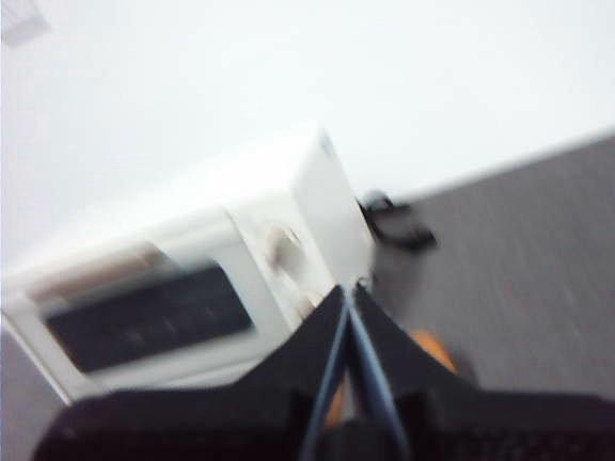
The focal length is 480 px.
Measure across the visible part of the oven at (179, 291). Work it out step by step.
Real span ≈ 40.8 cm
Edge pixels: (27, 352), (362, 219)
Apparent span = √((362 - 27)² + (352 - 219)²) = 360 px
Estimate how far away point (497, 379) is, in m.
0.412
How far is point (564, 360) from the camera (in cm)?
40.5
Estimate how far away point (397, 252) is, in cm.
68.0
